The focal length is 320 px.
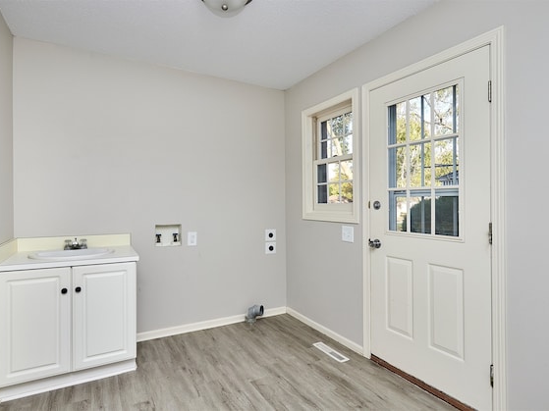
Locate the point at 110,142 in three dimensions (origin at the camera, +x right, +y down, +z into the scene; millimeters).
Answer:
(-1407, -539, 2656)

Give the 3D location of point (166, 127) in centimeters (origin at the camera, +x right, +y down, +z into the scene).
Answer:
(-101, -73, 290)

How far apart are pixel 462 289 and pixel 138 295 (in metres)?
2.48

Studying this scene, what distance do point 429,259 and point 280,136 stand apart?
2.06 meters

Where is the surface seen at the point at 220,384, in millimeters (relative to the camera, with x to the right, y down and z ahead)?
(-369, 1211, 2138)

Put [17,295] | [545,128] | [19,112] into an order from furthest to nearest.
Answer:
[19,112] → [17,295] → [545,128]

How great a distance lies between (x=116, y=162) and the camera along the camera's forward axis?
8.79 ft

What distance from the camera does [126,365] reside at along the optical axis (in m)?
2.26

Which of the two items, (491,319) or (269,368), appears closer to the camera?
(491,319)

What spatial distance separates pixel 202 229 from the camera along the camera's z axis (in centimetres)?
309

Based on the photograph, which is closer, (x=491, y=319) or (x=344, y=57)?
(x=491, y=319)

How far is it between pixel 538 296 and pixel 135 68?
322cm

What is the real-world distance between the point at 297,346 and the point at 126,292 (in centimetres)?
146

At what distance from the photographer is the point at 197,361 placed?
7.97 ft

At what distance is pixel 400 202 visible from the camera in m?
2.30

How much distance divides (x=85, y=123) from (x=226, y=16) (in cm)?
144

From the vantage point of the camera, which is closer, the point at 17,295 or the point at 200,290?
the point at 17,295

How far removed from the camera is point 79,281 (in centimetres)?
205

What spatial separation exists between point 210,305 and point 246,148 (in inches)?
64.6

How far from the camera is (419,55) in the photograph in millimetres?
2126

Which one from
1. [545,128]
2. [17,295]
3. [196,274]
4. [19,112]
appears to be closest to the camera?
[545,128]

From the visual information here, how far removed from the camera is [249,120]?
132 inches

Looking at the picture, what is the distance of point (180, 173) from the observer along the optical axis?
2.97 meters
